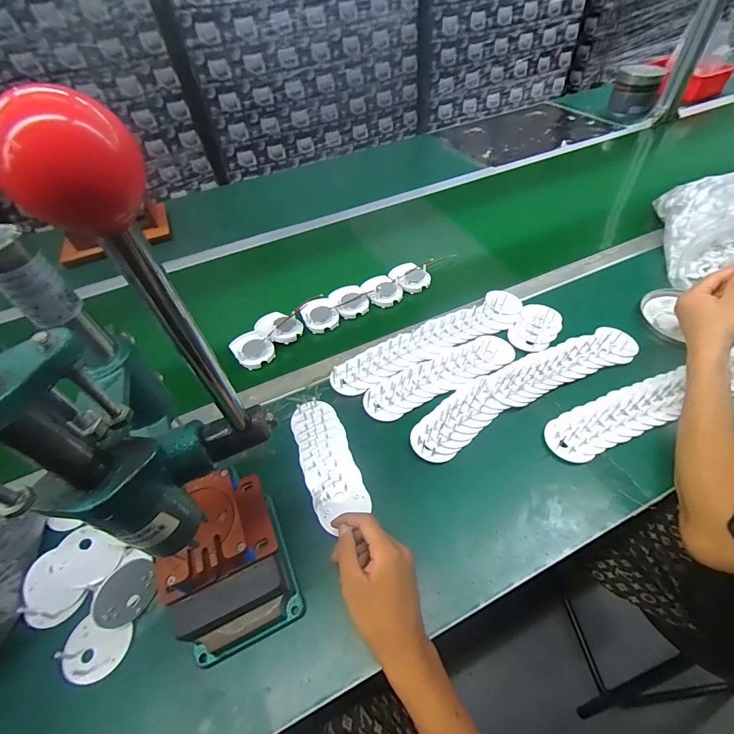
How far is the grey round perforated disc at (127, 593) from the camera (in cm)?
37.8
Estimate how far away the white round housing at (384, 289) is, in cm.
70.0
